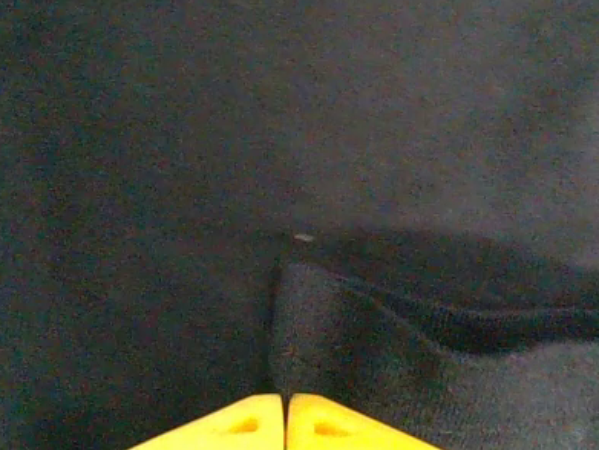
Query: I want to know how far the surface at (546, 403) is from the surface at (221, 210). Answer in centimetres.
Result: 6.5
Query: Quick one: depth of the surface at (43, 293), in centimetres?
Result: 9.6
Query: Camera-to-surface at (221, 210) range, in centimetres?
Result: 9.7
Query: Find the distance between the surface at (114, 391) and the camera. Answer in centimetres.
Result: 10.0
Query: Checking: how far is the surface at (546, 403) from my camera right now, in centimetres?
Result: 10.7
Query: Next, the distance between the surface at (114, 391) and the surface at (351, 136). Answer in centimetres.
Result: 5.8
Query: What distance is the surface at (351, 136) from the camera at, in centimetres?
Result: 9.8
